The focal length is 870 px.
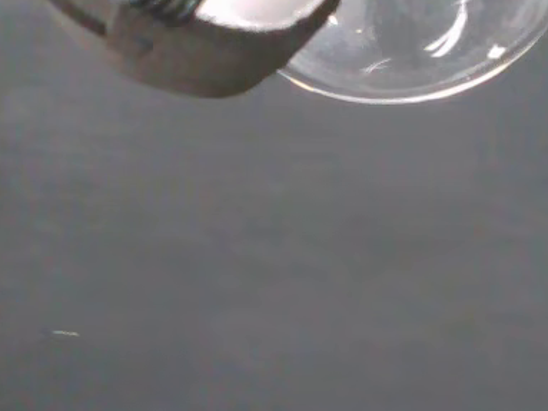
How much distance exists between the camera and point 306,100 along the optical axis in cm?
31.0

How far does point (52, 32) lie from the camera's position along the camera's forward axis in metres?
0.35

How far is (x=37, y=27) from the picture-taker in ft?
1.15

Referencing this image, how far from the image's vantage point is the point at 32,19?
352mm
